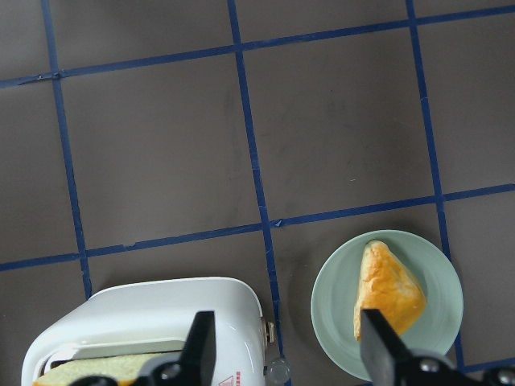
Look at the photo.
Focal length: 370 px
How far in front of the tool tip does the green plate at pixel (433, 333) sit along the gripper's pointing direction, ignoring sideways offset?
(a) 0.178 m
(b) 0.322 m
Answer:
b
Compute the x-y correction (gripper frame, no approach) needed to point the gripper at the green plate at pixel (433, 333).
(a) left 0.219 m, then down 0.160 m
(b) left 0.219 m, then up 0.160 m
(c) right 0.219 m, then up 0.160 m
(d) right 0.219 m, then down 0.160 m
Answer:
d
